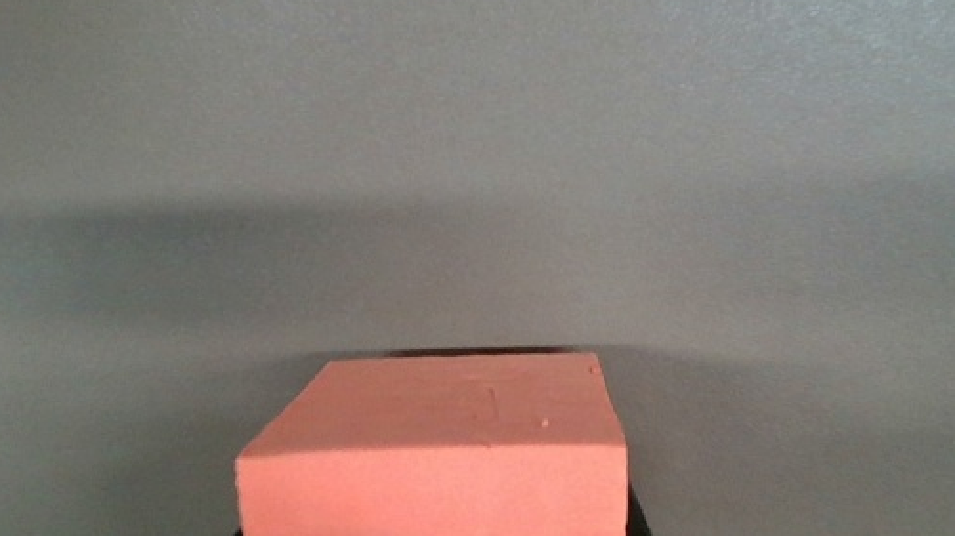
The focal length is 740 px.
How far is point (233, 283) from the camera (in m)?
0.190
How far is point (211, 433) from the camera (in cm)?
19.8
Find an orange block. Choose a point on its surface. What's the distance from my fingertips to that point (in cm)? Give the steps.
Where the fingertips would meet: at (454, 491), depth: about 16.4 cm
Orange block: at (432, 500), depth: about 10.9 cm
Ahead = object depth - fingertip depth = 10.9 - 16.4 = -5.5 cm
Right of the fingertips: about 0.0 cm
Down from the fingertips: about -1.9 cm
Straight-line distance = sqrt(ahead^2 + right^2 + down^2) = sqrt((-5.5)^2 + 0.0^2 + (-1.9)^2) = 5.8 cm
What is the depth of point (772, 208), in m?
0.178
